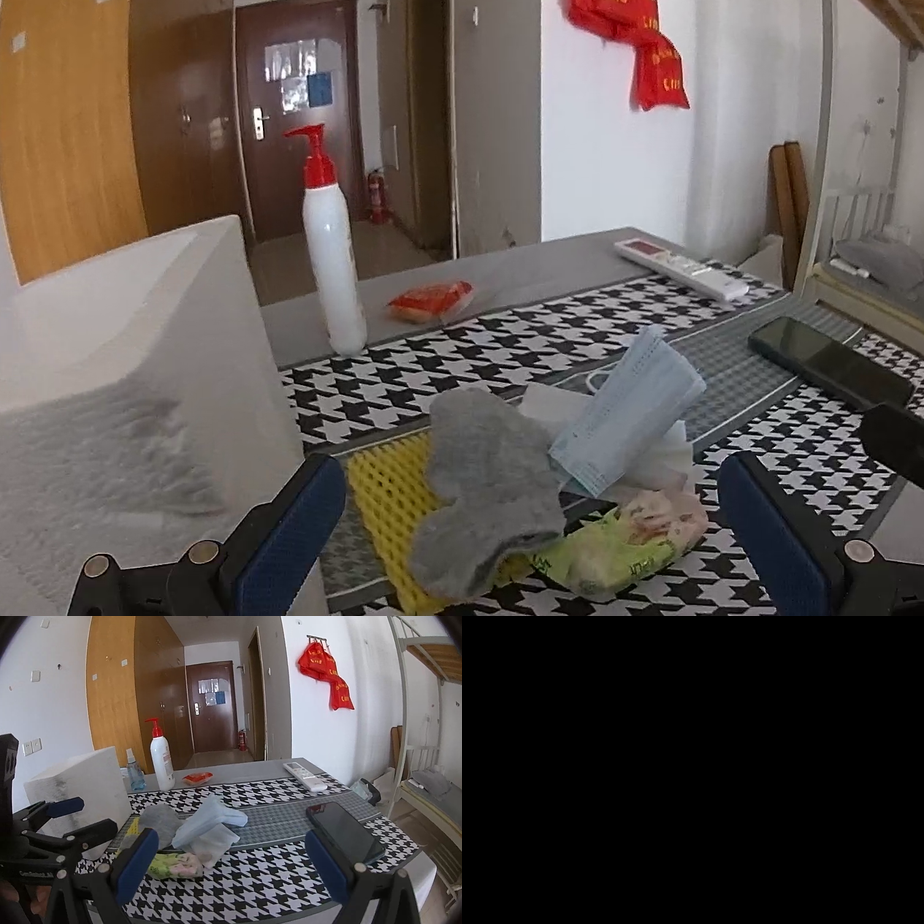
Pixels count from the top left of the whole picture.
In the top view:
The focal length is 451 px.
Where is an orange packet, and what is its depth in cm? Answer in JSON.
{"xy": [432, 300], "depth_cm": 42.1}
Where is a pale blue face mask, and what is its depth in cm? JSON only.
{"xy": [628, 418], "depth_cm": 23.3}
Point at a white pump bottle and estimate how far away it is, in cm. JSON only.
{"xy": [334, 255], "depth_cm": 33.4}
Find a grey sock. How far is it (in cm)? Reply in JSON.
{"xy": [487, 495], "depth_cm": 21.8}
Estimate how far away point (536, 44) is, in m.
1.223
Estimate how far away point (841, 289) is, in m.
1.209
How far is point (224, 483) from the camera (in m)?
0.105
